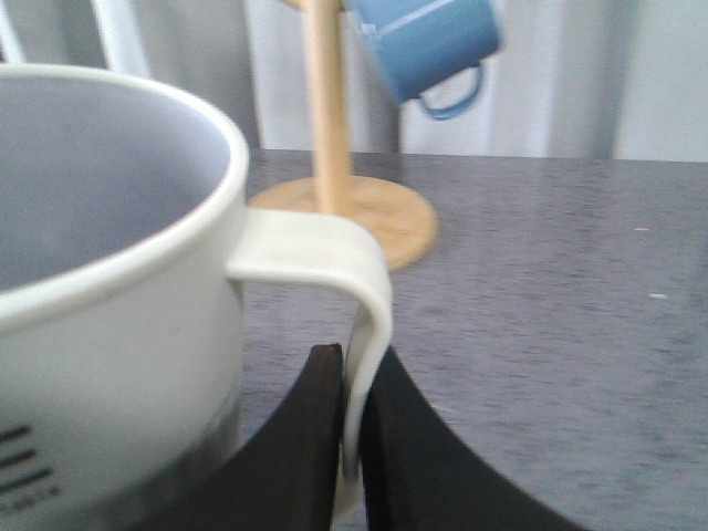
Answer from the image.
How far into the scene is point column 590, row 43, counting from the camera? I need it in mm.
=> approximately 450 millimetres
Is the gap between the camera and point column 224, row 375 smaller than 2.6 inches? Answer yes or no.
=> no
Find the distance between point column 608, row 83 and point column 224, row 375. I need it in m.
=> approximately 0.477 metres
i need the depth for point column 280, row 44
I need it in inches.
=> approximately 18.6 inches
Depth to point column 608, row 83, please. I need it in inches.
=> approximately 18.4 inches
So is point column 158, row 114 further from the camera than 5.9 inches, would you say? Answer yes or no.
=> no
